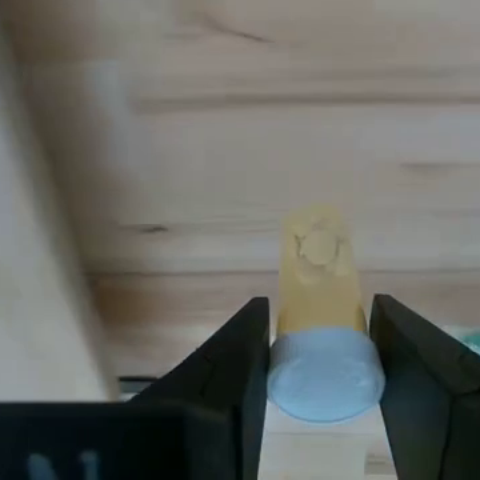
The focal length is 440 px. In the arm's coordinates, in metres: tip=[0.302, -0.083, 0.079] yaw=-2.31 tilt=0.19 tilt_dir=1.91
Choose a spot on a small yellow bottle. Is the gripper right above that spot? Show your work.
Small yellow bottle: pixel (316, 288)
Spot straight below the gripper: (316, 313)
Offset right in the picture ≈ -0.001 m
Offset up in the picture ≈ 0.007 m
Picture right, in the arm's axes = (cos(yaw), sin(yaw)) = (cos(-2.31), sin(-2.31)) = (-0.674, -0.739)
Picture up, in the arm's axes = (-sin(yaw), cos(yaw)) = (0.739, -0.674)
Move = offset right * picture right + offset up * picture up = -0.001 * (-0.674, -0.739) + 0.007 * (0.739, -0.674) = (0.006, -0.004) m
Target = tip + move = (0.302, -0.083) + (0.006, -0.004) = (0.308, -0.087) m
Distance to move = sqrt(0.006^2 + (-0.004)^2) = 0.007 m
Lined up (within 0.02 m)? 0.007 < 0.02, so yes
